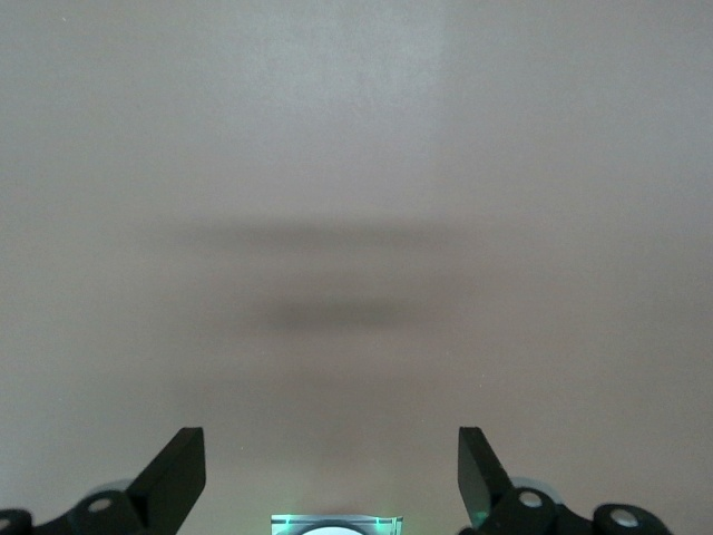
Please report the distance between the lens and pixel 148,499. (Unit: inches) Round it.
I'd estimate 4 inches.
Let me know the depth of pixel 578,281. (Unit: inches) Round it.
That's 21 inches.
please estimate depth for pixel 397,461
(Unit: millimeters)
610 millimeters, roughly.
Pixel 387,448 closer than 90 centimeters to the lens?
Yes
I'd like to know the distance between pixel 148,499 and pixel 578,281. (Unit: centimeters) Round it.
Straight line: 54 centimeters.
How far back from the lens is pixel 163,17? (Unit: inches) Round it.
It's about 17 inches away.
